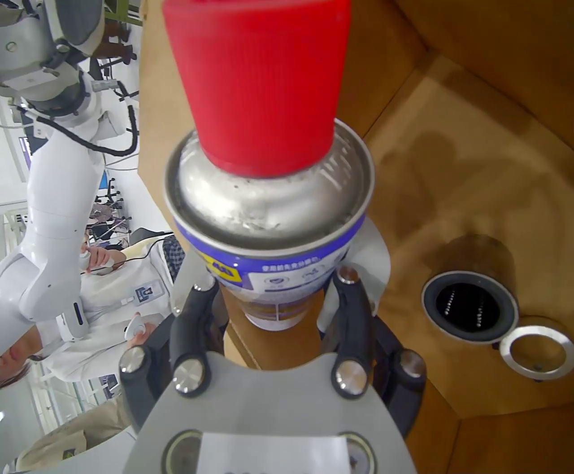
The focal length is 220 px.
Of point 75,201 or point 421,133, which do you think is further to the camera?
point 75,201

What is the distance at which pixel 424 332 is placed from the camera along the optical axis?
21.4 centimetres

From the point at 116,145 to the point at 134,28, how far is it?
1402mm

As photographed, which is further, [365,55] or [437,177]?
[437,177]

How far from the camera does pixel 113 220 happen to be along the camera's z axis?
351.0 cm

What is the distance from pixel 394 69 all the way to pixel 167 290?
37.88 inches

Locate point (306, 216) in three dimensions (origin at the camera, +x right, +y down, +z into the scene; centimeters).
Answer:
(0.7, -0.3, 6.3)

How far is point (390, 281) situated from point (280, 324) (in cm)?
15.6

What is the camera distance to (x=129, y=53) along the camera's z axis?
1872 millimetres

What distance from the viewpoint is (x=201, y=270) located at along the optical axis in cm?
9.6

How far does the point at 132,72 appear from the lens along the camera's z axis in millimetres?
1918

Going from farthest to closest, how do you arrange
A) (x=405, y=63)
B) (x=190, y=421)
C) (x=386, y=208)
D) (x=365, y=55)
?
(x=386, y=208), (x=405, y=63), (x=365, y=55), (x=190, y=421)

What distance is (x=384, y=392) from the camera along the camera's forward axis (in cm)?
6.9

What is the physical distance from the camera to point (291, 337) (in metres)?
0.19

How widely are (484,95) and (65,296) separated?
644 millimetres

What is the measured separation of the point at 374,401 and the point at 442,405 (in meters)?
0.26

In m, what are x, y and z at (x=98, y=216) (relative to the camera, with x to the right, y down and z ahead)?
(-2.911, -0.154, 3.299)

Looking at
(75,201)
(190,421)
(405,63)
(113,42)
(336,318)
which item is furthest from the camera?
(113,42)

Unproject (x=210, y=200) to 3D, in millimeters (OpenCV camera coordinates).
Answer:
(-21, -8, 65)

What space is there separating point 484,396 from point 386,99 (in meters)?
0.30

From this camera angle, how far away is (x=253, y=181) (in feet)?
0.20

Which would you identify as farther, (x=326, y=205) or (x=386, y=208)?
(x=386, y=208)

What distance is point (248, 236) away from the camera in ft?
0.21
